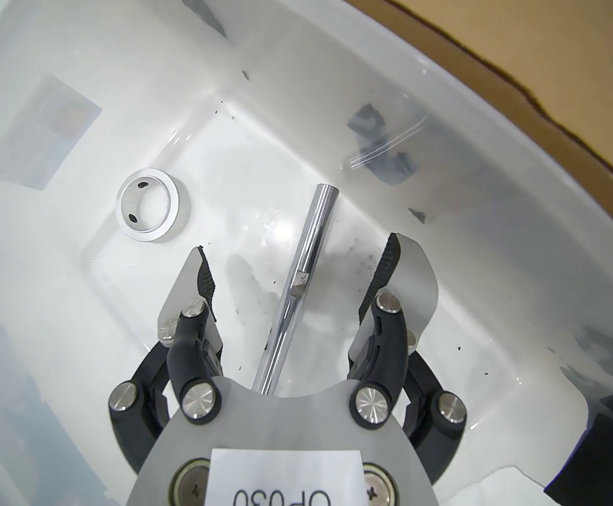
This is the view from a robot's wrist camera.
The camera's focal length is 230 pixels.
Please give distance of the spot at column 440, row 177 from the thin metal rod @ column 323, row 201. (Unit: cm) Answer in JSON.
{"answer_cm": 8.1}

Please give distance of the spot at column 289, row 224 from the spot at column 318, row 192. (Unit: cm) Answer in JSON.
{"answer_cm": 2.6}

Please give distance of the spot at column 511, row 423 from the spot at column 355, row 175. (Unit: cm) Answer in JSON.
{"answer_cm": 16.6}

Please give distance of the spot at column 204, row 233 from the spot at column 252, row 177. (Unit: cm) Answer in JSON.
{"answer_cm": 4.9}

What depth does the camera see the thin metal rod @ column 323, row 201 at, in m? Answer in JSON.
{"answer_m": 0.142}

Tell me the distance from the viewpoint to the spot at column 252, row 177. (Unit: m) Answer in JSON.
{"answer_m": 0.151}

